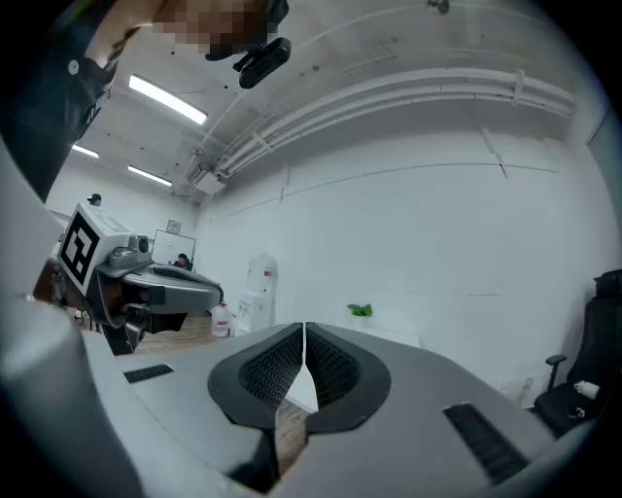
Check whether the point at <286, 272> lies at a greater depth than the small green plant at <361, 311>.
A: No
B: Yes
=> B: Yes
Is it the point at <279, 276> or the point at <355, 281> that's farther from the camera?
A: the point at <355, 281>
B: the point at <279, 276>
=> B: the point at <279, 276>
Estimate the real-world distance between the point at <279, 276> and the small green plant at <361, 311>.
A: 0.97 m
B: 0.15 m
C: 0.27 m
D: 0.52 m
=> A: 0.97 m
